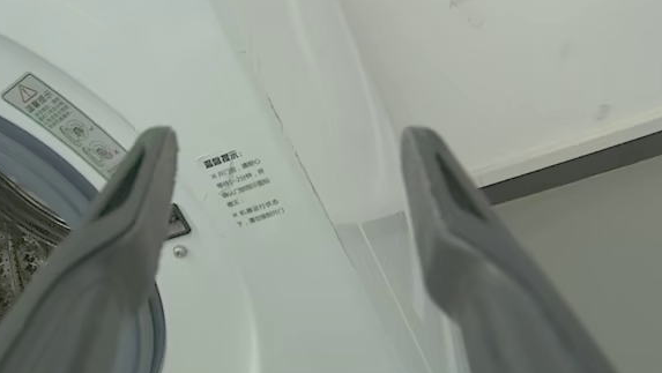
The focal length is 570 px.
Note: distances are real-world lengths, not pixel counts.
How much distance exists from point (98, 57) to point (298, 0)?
228 millimetres

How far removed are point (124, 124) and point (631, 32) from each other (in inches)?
32.10

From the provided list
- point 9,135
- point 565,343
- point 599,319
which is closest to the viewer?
point 565,343

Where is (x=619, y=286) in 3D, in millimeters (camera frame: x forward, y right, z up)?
(810, 380, -130)

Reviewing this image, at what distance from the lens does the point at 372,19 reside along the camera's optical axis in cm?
88.0

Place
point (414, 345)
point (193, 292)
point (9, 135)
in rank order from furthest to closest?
1. point (414, 345)
2. point (193, 292)
3. point (9, 135)

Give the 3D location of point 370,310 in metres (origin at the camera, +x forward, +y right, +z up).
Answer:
(0.366, 0.023, -0.075)

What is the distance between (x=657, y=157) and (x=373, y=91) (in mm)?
512

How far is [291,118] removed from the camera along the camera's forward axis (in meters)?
0.322

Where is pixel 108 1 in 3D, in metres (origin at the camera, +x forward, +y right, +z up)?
(0.265, -0.110, 0.091)

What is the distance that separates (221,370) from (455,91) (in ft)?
2.135

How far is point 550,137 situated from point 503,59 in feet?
0.533

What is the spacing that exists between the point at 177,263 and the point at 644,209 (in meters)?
0.768

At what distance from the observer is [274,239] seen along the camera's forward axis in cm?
33.8

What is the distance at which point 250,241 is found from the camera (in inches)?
13.35

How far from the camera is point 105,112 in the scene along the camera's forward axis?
317 millimetres

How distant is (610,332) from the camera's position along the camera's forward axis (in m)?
0.757

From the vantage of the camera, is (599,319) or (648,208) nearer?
(599,319)

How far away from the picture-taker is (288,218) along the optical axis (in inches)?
12.96

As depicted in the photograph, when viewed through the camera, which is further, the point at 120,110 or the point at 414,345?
the point at 414,345

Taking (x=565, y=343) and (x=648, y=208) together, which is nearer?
(x=565, y=343)

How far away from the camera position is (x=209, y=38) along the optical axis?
274 mm

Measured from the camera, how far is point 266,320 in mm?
370
